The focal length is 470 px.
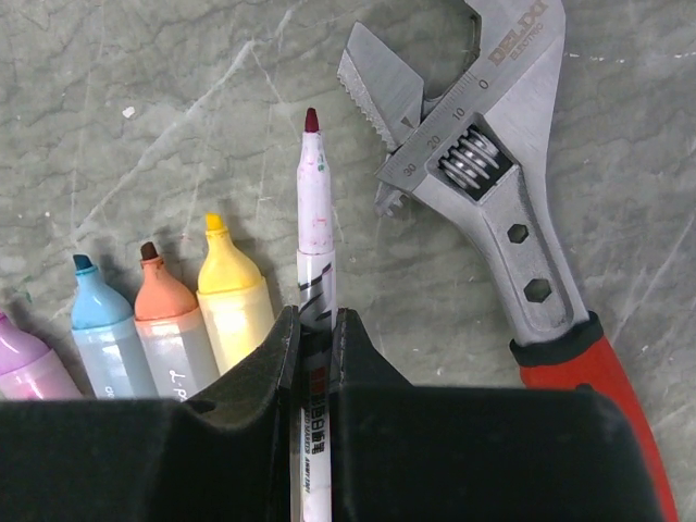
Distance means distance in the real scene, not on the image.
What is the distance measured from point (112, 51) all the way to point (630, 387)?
0.660ft

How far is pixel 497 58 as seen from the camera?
0.414ft

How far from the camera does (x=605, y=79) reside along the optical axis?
0.464 feet

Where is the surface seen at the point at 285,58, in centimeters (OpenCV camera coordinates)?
(-1.9, -6.2, 14.4)

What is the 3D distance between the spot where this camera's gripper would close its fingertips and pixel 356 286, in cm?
2.1

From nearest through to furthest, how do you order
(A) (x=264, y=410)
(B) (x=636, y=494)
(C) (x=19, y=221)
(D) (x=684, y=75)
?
1. (B) (x=636, y=494)
2. (A) (x=264, y=410)
3. (D) (x=684, y=75)
4. (C) (x=19, y=221)

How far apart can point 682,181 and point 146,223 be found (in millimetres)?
177

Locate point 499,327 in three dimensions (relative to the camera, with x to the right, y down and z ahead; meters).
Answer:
(0.054, 0.024, 0.168)

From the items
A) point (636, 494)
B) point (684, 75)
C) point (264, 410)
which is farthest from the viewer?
point (684, 75)

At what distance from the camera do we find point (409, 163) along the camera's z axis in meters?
0.136

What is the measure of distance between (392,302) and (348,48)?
0.084 meters

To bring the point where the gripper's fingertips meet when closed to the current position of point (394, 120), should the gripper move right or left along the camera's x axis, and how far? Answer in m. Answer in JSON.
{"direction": "right", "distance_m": 0.020}

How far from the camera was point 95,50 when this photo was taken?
0.146 meters

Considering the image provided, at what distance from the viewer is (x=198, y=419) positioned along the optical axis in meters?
0.040

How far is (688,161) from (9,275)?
23.7 cm

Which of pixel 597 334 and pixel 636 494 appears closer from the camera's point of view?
pixel 636 494

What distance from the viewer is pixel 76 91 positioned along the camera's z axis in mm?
151

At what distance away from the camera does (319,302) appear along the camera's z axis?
0.123 meters

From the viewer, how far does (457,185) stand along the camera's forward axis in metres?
0.142

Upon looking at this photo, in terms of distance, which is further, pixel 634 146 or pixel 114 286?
pixel 114 286

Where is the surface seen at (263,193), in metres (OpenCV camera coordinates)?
(-0.028, -0.023, 0.157)

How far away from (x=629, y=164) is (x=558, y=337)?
0.194 ft

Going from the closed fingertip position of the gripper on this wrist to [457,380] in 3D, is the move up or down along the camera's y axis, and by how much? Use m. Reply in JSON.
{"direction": "down", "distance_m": 0.026}

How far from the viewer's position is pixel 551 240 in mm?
146

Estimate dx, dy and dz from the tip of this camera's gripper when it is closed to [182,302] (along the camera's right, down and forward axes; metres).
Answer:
(-0.049, -0.004, 0.010)

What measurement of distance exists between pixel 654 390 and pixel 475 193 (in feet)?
0.343

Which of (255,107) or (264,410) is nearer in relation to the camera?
(264,410)
